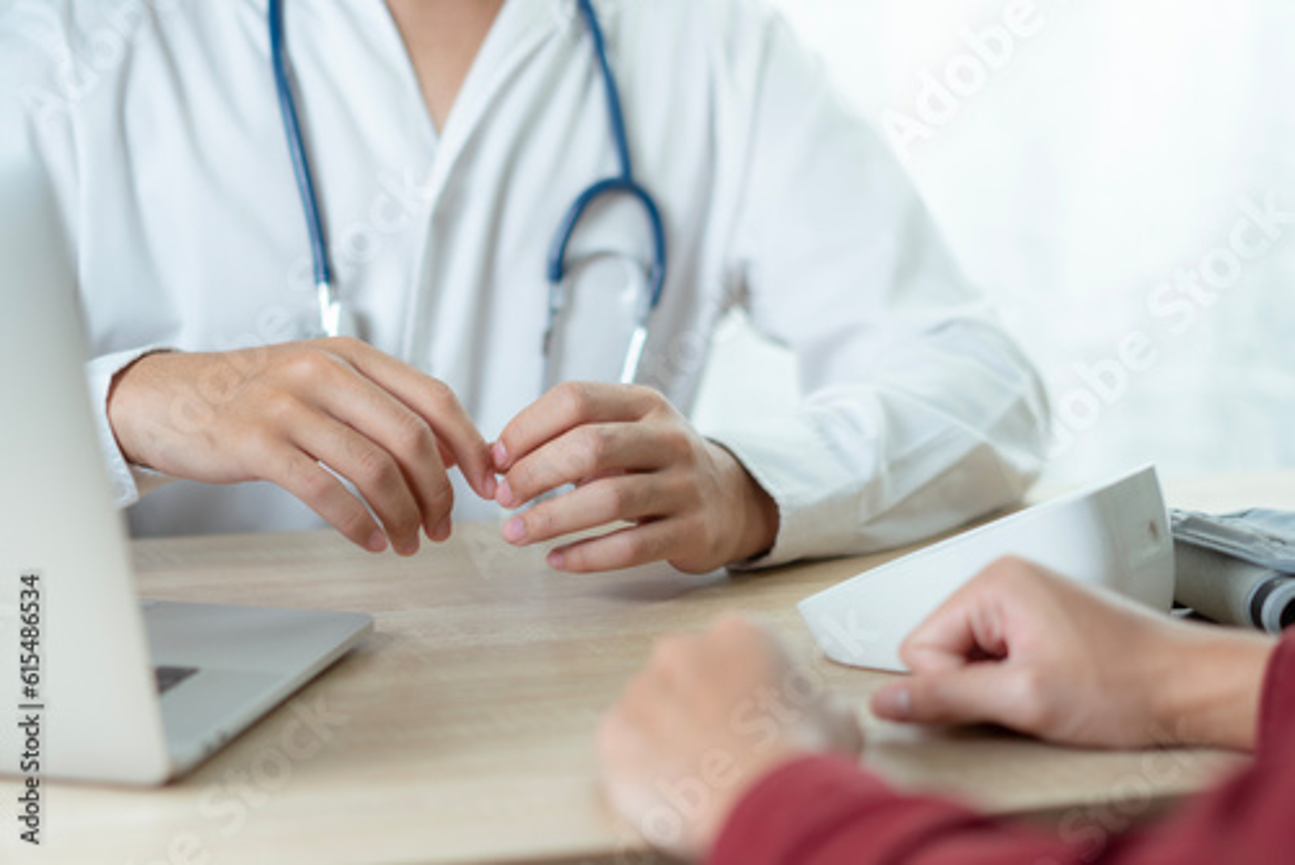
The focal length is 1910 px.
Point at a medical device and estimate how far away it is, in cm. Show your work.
Location: (1034, 534)
Edge pixels: (809, 625), (1166, 519)
Span in pixels = sqrt((1166 - 809)^2 + (625 - 519)^2) = 372 px
Physical span: about 14.5 cm
Depth = focal length * physical span / span in pixels = 1910 * 14.5 / 372 = 74.4 cm
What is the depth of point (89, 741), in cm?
62.1
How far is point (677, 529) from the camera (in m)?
0.854
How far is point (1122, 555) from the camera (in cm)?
75.2
